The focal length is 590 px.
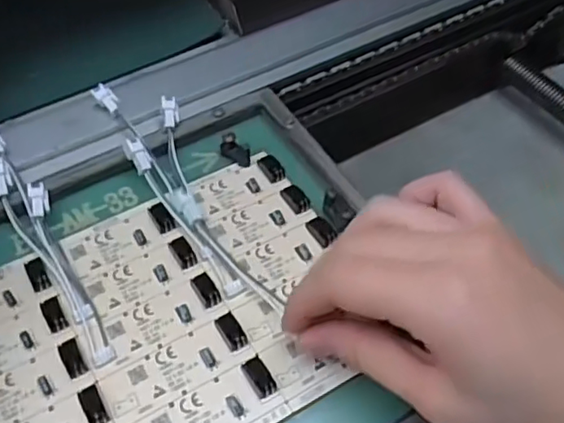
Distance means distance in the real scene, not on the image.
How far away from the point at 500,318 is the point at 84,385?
0.17 meters

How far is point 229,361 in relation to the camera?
0.26 meters

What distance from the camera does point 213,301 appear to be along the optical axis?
0.27 m

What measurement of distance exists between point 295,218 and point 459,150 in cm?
22.6

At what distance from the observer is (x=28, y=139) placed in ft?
1.04

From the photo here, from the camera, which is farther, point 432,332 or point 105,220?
point 105,220

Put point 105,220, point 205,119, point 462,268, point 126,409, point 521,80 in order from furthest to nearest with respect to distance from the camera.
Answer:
point 521,80 > point 205,119 > point 105,220 > point 126,409 > point 462,268

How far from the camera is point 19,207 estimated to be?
0.29m

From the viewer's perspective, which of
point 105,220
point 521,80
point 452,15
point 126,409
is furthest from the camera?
point 521,80

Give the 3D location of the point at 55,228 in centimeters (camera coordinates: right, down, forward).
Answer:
(-11.4, 0.9, 29.1)

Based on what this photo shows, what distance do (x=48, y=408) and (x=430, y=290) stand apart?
0.535 ft

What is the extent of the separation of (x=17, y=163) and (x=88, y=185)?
3.8cm

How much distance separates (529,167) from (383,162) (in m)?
0.11

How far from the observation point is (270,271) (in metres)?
0.28

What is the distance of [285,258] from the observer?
289mm

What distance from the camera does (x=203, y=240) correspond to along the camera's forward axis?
0.29 meters

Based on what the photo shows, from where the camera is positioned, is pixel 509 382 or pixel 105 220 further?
pixel 105 220

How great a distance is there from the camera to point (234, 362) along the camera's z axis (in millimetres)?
256

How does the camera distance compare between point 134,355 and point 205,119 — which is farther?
point 205,119

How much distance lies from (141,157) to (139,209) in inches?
1.06

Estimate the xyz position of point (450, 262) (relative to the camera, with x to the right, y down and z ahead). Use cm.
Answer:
(5.4, 1.6, 19.4)

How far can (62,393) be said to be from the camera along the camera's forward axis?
244 mm

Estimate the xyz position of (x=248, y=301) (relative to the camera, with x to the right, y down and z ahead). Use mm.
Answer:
(-16, 42, 273)
